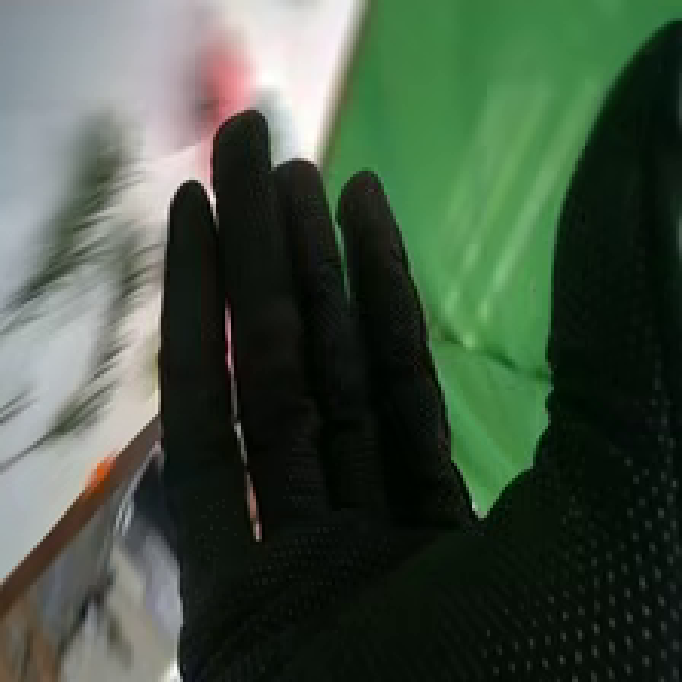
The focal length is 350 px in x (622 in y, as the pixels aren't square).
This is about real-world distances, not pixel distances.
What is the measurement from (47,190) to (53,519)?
0.445 ft

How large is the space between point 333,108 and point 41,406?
37.9 cm

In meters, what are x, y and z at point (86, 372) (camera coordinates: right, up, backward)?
(-0.151, -0.011, -0.200)

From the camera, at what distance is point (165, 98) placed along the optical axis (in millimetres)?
186

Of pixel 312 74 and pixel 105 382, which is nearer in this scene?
pixel 105 382

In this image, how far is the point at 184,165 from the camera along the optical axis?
0.218m

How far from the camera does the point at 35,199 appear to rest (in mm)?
140

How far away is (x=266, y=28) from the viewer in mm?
254

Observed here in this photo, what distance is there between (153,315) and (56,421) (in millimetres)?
68

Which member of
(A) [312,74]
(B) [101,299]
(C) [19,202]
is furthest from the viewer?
(A) [312,74]

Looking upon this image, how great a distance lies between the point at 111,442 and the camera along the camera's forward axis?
245mm

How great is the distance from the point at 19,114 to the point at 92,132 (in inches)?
1.15

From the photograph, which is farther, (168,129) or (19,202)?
(168,129)

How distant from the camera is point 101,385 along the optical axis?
8.49 inches

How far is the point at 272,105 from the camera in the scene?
30.2cm

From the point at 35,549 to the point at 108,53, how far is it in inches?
6.99

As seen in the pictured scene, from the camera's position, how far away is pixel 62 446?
0.202 m

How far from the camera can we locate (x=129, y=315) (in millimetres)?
218

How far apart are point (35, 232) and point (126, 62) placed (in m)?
0.057

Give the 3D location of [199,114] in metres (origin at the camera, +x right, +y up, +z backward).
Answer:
(-0.091, 0.079, -0.215)

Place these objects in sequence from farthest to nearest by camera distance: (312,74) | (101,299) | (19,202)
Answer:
(312,74) → (101,299) → (19,202)

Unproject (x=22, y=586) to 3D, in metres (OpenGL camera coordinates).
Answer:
(-0.197, -0.085, -0.210)
